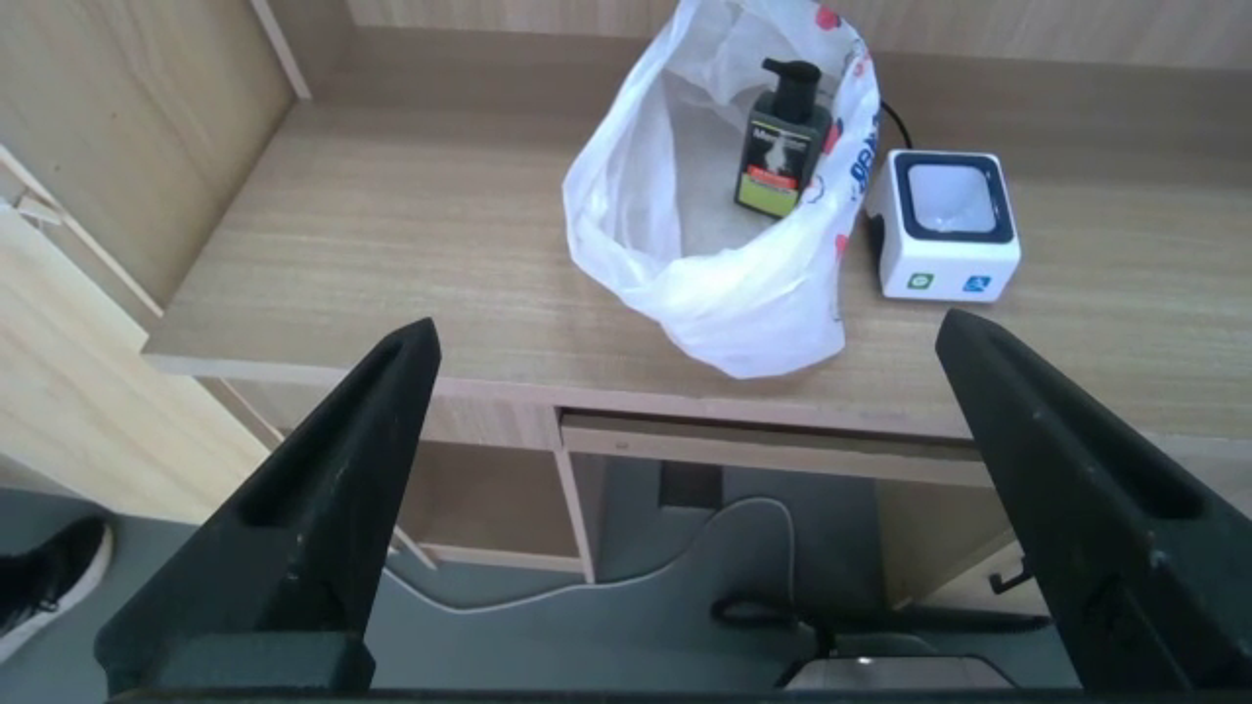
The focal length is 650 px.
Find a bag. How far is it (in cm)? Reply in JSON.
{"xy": [724, 270], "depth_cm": 42.2}
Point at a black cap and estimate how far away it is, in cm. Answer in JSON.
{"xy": [797, 71], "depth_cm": 48.3}
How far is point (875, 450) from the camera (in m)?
0.540
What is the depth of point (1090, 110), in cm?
67.6
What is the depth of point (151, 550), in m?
1.160
